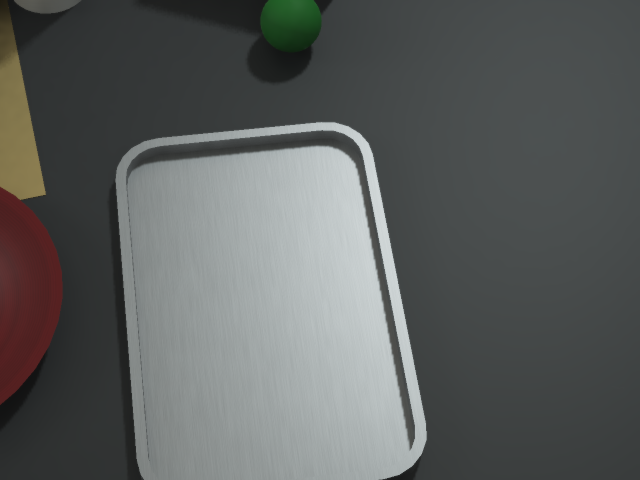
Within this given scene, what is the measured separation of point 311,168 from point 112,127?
5.48 inches

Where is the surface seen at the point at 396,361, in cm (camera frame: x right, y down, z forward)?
(4.7, 7.4, 83.3)

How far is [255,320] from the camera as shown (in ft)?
2.772

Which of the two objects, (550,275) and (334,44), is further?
(334,44)

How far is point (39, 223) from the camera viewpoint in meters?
0.859

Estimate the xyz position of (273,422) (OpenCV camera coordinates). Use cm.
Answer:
(-2.8, 10.9, 80.9)

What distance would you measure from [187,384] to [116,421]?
0.047m

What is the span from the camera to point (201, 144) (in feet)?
2.972

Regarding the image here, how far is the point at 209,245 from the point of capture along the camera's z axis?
2.863 feet

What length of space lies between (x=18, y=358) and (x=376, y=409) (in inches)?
8.51

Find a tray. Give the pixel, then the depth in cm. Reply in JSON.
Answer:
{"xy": [265, 309], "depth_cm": 84.9}

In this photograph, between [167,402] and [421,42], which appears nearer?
[167,402]

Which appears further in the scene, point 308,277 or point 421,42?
point 421,42

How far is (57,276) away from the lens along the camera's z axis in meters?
0.839

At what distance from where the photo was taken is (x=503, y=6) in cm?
99.0

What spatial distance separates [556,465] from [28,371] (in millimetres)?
317

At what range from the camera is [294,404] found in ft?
2.676

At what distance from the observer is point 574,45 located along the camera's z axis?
3.191 feet
